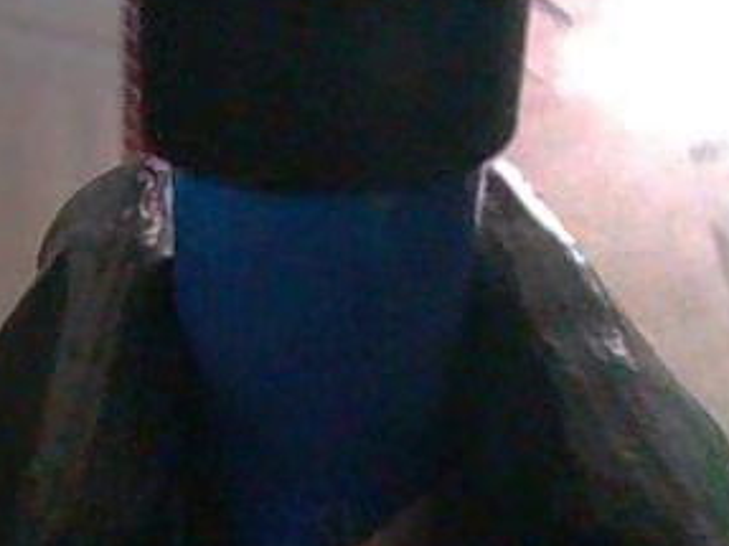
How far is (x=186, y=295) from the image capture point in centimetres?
6.9

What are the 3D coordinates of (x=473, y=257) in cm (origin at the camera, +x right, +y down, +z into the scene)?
(0.7, -0.1, 7.2)

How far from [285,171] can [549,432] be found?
23mm

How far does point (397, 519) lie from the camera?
0.252 ft

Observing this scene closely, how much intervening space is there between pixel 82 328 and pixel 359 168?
21mm

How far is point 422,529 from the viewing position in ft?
0.260

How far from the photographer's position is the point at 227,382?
0.227 ft

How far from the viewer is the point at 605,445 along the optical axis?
0.215ft

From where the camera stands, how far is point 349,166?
0.199 ft

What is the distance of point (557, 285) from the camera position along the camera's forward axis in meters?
0.074

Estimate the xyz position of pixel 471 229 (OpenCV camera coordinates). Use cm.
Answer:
(0.7, -0.3, 6.9)

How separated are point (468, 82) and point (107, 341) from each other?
0.027 m

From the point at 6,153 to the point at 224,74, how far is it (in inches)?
27.33

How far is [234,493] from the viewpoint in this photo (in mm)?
74

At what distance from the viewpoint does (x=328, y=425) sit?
7.0cm

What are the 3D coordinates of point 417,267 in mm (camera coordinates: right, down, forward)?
(3, 0, 66)

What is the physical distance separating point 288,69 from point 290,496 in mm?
30
